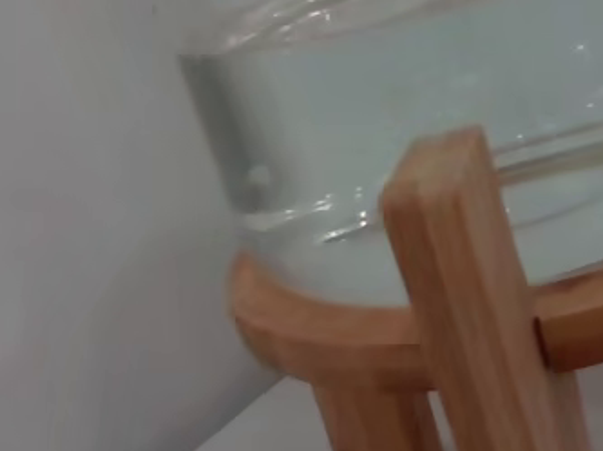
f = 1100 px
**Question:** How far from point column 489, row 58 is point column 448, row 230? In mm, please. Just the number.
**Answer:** 47

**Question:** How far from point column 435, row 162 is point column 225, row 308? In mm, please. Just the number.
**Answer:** 268

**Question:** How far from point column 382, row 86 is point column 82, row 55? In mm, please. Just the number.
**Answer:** 206

